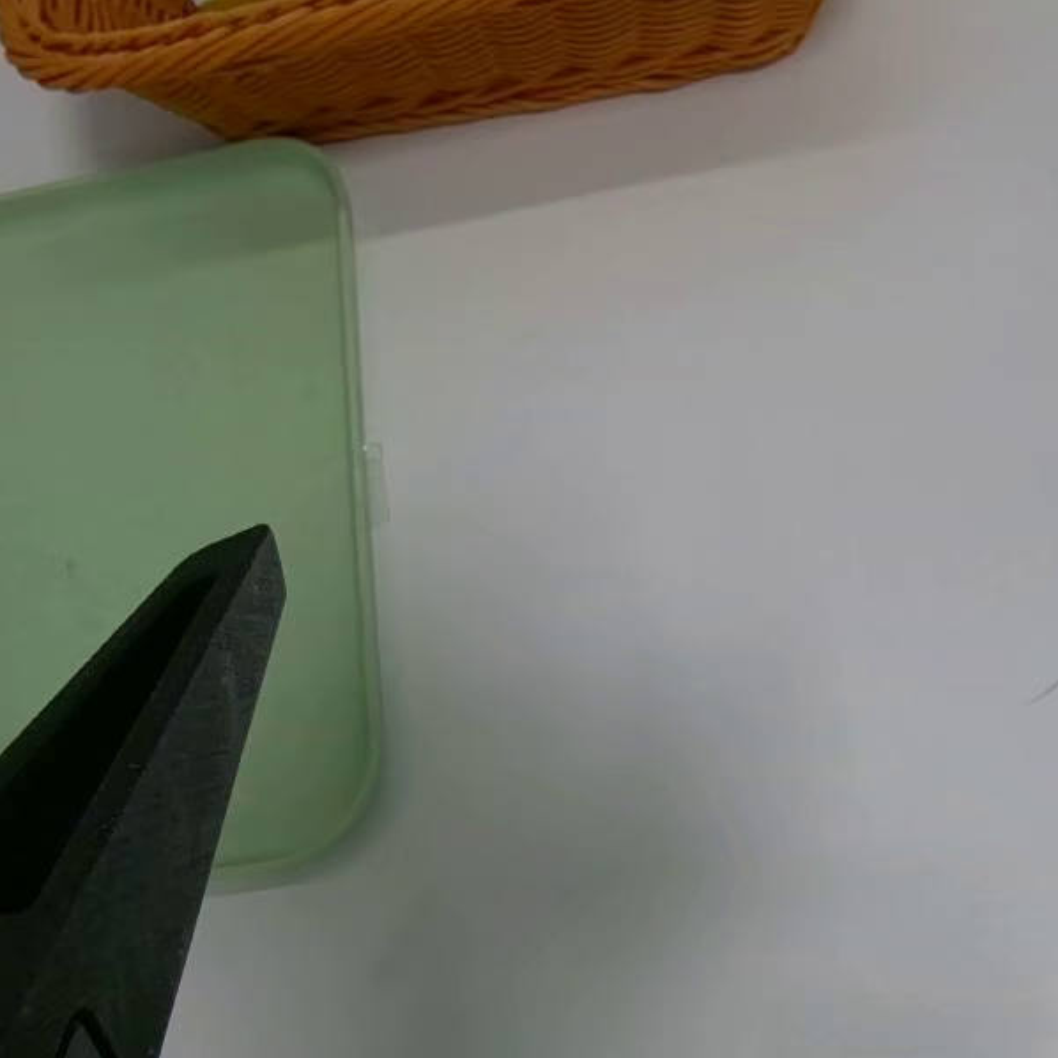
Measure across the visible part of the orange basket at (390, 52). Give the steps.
Physical size: about 25.7 cm
Opposite edges: (7, 55), (782, 55)
Size in pixels = 782 - 7 = 775 px
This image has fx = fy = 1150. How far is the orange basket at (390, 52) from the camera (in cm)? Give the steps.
Depth = focal length * physical size / size in pixels = 1150 * 25.7 / 775 = 38.1 cm
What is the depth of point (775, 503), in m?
0.363
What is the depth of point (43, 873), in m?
0.082
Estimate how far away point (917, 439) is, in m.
0.364
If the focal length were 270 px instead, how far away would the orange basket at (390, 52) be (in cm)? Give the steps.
Depth = focal length * physical size / size in pixels = 270 * 25.7 / 775 = 9.0 cm
